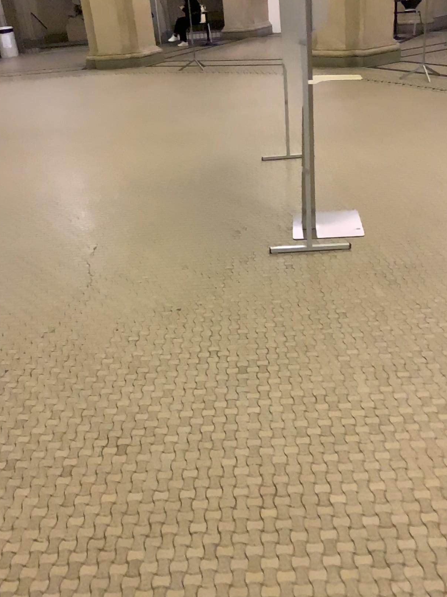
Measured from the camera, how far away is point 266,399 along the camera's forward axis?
2.09 m

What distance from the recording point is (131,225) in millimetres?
3711

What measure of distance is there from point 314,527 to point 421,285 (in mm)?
1426

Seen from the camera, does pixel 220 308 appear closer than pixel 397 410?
No

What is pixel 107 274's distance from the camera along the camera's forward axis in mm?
3111

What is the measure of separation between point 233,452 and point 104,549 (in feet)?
1.58

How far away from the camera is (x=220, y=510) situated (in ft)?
5.55

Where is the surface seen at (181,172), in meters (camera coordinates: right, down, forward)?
(-0.33, -0.99, 4.57)

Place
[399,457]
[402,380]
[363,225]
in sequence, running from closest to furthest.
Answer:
[399,457], [402,380], [363,225]

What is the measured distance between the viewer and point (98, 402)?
2.16 metres

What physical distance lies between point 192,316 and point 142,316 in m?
0.23

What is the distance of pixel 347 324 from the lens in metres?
2.46

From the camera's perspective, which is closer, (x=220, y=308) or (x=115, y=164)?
(x=220, y=308)

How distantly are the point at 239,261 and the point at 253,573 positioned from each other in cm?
183

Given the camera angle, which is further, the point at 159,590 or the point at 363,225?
the point at 363,225

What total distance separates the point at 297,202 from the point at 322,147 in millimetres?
1302

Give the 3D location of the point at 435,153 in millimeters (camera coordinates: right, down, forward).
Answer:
(1624, -1110, 4411)

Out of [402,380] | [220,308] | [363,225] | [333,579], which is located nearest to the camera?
[333,579]

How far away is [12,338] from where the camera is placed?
263 cm

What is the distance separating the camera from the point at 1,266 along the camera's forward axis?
3356 millimetres

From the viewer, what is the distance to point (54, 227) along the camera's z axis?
12.5 ft

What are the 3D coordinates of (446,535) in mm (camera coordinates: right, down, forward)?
(582, 615, 1544)

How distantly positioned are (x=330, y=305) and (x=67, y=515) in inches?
55.6
